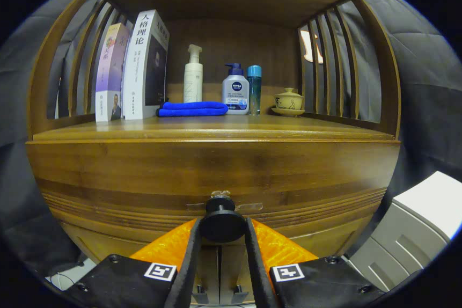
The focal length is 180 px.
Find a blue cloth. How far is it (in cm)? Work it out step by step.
Pixel: (193, 109)
Edges: (157, 109), (228, 108)
Size in the image = sqrt((228 - 157)^2 + (109 - 108)^2) = 71 px
Physical size: about 13.8 cm
Depth = focal length * physical size / size in the image = 180 * 13.8 / 71 = 35.0 cm
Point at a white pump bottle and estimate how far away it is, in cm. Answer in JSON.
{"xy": [193, 67], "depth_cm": 35.4}
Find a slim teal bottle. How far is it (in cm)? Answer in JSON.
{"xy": [253, 70], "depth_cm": 37.9}
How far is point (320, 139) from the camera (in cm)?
16.2
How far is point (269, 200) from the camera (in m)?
0.171
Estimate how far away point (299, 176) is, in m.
0.168
